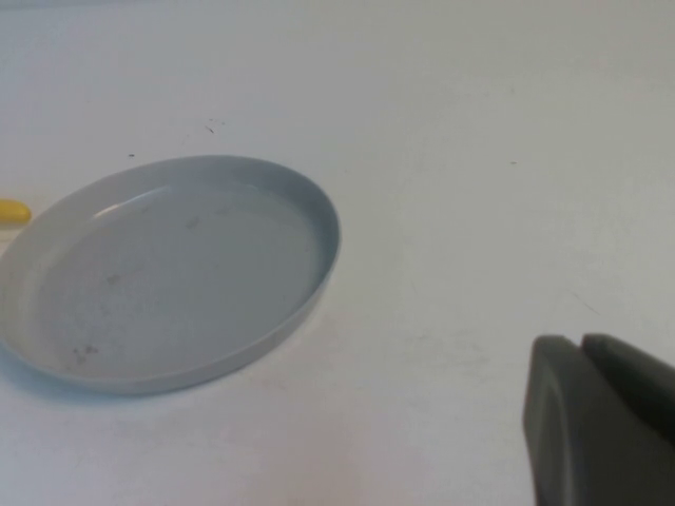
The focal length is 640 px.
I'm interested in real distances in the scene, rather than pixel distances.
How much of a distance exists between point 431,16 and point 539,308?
1.419 feet

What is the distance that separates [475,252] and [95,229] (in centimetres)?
23.0

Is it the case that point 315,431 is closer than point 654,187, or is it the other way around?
point 315,431

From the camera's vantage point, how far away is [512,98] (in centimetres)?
50.0

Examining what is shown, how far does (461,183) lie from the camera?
41.6 centimetres

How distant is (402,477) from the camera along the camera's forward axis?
25.8 centimetres

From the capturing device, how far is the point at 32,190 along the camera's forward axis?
46.1 cm

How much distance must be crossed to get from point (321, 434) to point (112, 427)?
95 millimetres

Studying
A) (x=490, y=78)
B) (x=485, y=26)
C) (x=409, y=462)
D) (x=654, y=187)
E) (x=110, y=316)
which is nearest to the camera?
(x=409, y=462)

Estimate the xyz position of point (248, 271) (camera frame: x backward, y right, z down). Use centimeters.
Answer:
(-35.8, -4.9, 0.3)

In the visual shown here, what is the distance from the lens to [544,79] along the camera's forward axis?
52.0 cm

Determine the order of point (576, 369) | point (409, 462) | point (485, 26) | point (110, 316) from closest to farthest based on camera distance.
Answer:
point (576, 369) < point (409, 462) < point (110, 316) < point (485, 26)

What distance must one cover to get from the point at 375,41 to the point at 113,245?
0.354 metres

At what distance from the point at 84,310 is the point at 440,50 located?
40.0 cm

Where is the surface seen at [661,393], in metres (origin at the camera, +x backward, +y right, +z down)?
(-0.094, 0.047, 0.018)

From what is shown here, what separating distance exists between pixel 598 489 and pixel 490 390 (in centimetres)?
22.2

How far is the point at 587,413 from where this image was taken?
0.089 meters

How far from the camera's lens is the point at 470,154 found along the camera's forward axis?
1.450 feet

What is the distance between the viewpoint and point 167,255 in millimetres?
376

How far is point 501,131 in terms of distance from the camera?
0.462 m

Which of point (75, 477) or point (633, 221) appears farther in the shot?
point (633, 221)

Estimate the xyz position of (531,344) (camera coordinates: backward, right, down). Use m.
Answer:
(-0.306, 0.093, 0.037)

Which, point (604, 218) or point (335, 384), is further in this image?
point (604, 218)
